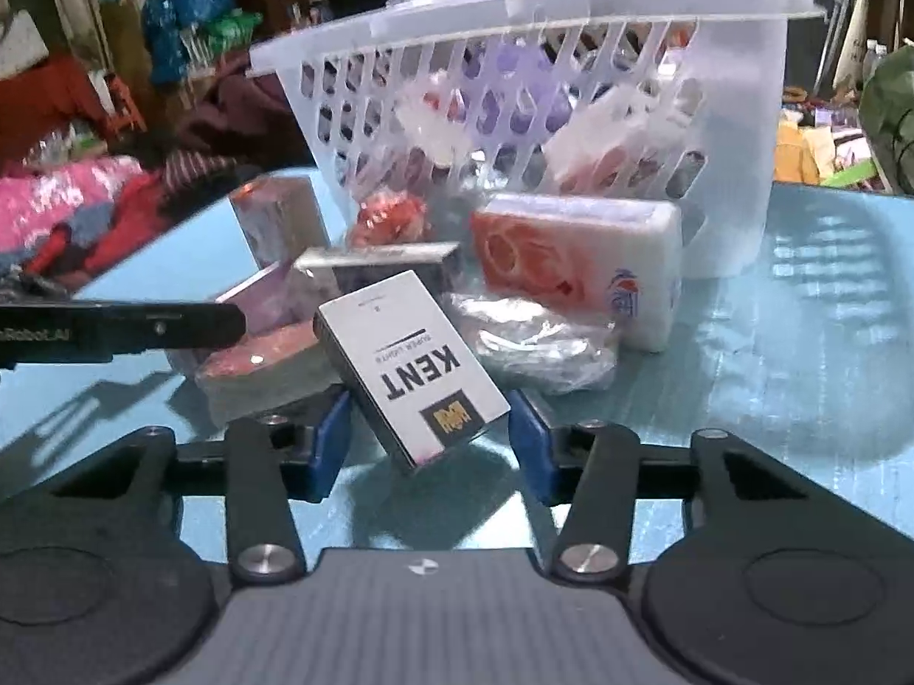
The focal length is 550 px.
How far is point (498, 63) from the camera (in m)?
0.211
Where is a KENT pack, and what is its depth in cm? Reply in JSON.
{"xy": [413, 369], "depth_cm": 13.1}
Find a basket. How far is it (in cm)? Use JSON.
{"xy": [586, 70], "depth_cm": 19.5}
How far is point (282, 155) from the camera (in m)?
1.010
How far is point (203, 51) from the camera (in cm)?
285.8
